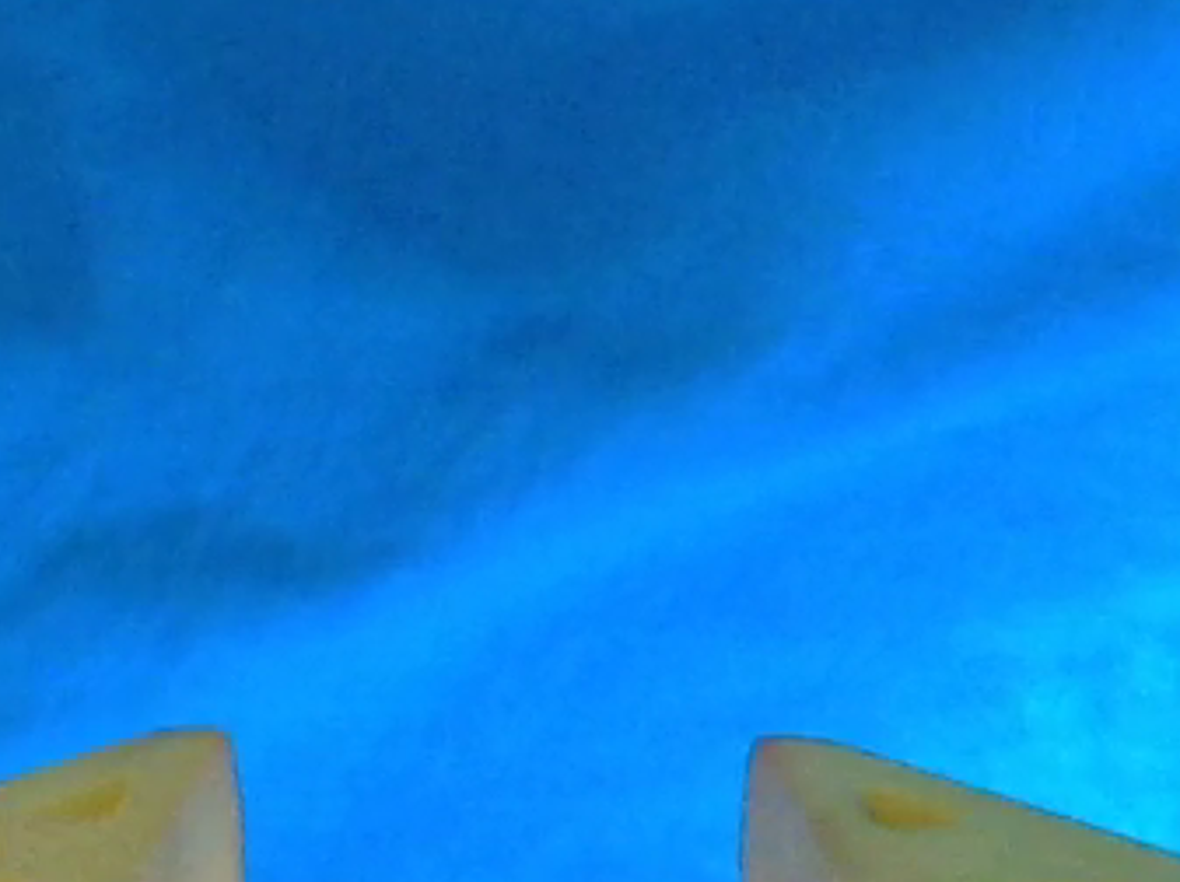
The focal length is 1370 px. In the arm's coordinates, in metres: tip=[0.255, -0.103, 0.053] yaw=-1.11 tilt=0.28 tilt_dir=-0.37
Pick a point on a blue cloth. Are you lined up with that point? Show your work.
Blue cloth: pixel (505, 145)
Spot straight below the gripper: (408, 569)
Offset right in the image ≈ 0.009 m
Offset up in the image ≈ 0.039 m
Image right, in the arm's axes = (cos(yaw), sin(yaw)) = (cos(-1.11), sin(-1.11)) = (0.445, -0.896)
Image up, in the arm's axes = (-sin(yaw), cos(yaw)) = (0.896, 0.445)
Move = offset right × image right + offset up × image up = 0.009 × (0.445, -0.896) + 0.039 × (0.896, 0.445) = (0.039, 0.009) m
Target = tip + move = (0.255, -0.103) + (0.039, 0.009) = (0.294, -0.094) m
Length of the move = √(0.039² + 0.009²) = 0.040 m
Lined up (within 0.02 m)? 0.040 ≥ 0.02, so no
